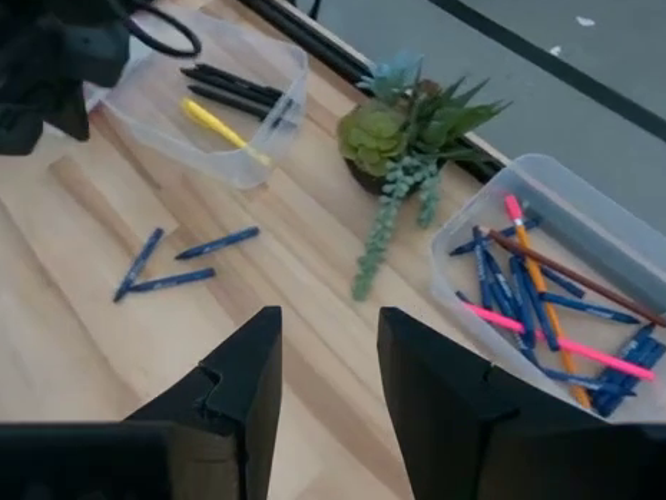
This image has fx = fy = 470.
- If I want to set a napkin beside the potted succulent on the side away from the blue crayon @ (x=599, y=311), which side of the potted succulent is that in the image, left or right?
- left
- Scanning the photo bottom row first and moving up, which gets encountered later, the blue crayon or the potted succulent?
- the potted succulent
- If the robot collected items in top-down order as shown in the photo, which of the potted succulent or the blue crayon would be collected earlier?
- the potted succulent
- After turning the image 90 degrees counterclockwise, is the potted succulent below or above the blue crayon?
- below
